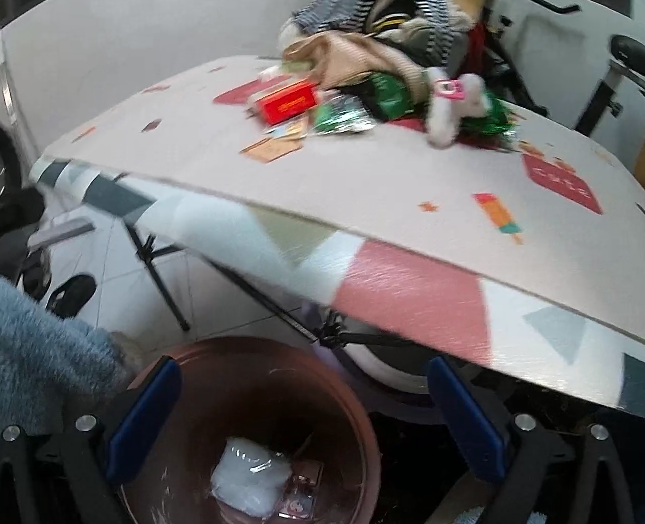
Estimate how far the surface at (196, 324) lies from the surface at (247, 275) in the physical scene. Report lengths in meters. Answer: 0.606 m
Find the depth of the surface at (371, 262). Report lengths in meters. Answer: 0.161 m
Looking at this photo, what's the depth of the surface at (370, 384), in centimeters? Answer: 41.4 cm
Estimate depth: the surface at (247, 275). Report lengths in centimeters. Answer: 16.9 cm
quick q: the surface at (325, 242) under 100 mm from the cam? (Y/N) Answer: N
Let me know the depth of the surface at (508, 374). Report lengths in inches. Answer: 4.8 in
